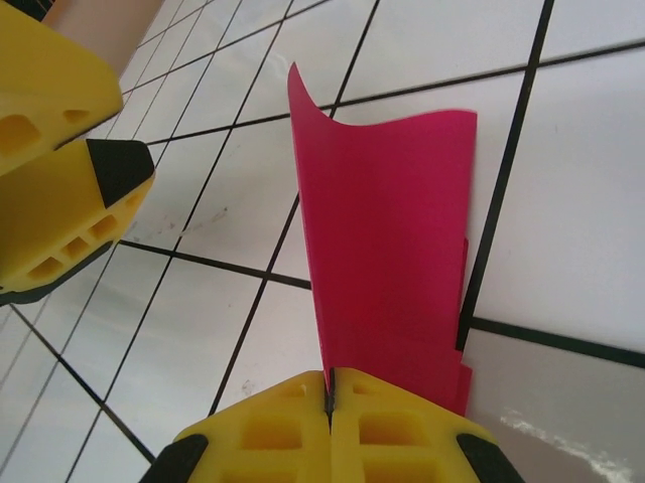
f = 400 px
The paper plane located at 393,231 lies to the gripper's right.
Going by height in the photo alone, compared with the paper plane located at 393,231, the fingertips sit lower.
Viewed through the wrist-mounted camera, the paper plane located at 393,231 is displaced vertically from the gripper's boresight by 9 millimeters up.
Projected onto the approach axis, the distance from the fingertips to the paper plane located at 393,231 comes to 70 millimeters.
